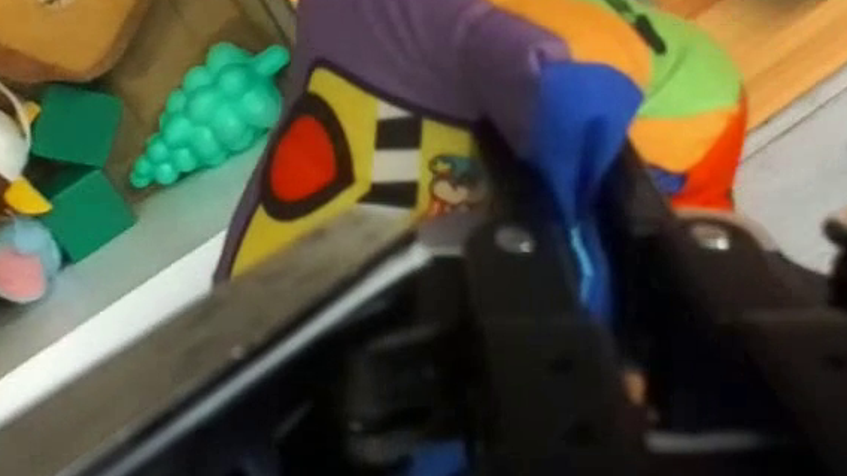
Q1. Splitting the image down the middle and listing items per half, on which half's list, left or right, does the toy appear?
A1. left

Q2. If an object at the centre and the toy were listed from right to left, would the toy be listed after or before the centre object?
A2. after

